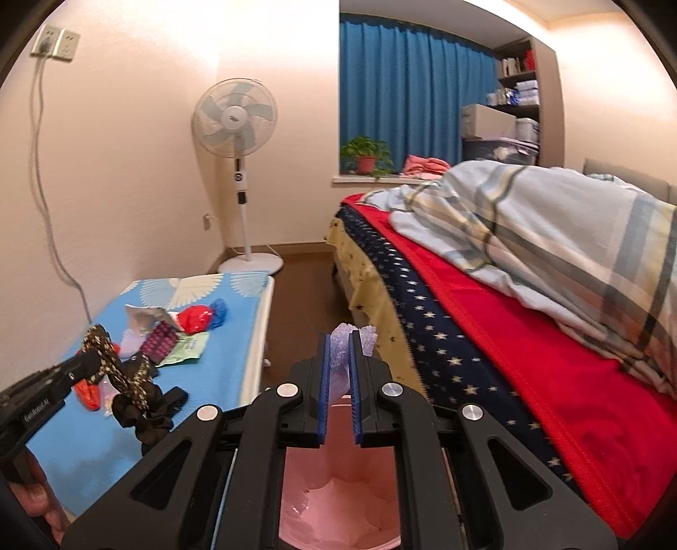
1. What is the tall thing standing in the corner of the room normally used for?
Blowing air to cool people
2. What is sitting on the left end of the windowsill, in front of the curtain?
It is a leafy green potted plant.
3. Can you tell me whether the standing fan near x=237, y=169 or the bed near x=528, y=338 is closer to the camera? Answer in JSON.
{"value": "bed"}
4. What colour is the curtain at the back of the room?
Blue
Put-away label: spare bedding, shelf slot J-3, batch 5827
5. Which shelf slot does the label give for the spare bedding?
J-3
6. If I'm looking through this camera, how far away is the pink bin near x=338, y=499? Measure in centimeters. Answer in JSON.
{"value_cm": 39.8}
